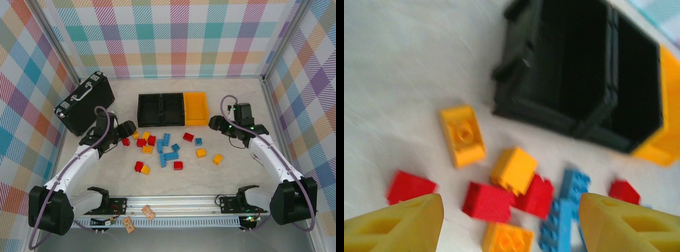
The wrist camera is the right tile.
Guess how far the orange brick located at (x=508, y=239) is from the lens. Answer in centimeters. Looks like 20.8 centimeters.
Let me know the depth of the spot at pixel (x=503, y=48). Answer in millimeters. Its depth is about 266 millimeters.
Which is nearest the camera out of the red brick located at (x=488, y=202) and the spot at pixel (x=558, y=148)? The red brick located at (x=488, y=202) is nearer.
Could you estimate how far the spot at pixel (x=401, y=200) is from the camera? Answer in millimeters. Depth: 145 millimeters.
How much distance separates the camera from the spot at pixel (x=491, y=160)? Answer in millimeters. Depth: 235 millimeters.
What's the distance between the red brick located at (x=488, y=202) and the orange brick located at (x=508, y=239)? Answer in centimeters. 5.0 centimeters or so.
